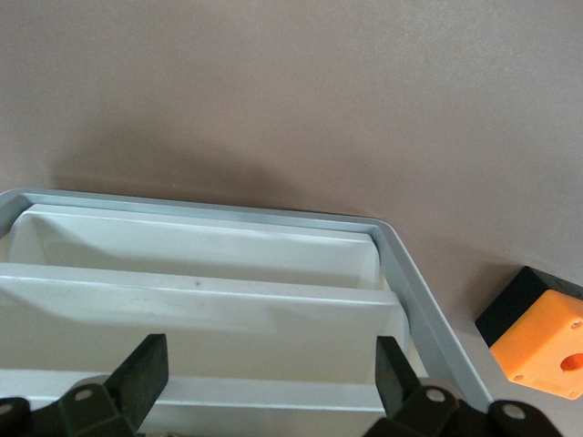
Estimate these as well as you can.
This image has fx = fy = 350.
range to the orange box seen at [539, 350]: 10.8 inches
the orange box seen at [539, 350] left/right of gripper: right
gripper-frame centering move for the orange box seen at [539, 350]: right 8.0 inches, then down 1.9 inches
